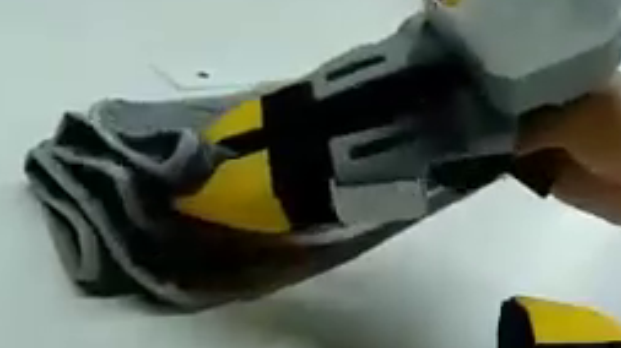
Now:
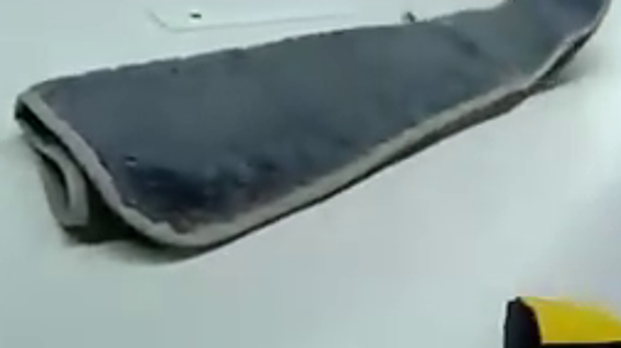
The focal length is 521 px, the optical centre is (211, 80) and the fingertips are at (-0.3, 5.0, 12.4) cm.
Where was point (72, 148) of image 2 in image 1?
[82, 203]
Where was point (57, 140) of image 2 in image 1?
[67, 195]
